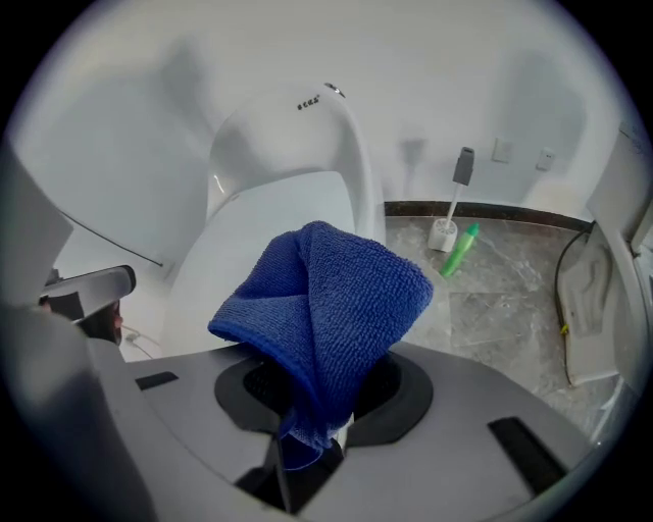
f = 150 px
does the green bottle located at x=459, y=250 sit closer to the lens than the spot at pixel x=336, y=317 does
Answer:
no
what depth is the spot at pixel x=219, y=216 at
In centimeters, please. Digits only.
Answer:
31
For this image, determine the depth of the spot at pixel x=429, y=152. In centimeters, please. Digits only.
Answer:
45
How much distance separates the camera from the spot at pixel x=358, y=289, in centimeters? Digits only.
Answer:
7
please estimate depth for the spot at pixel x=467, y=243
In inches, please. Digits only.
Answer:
14
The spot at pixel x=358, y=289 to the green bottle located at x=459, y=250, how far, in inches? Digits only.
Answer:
20
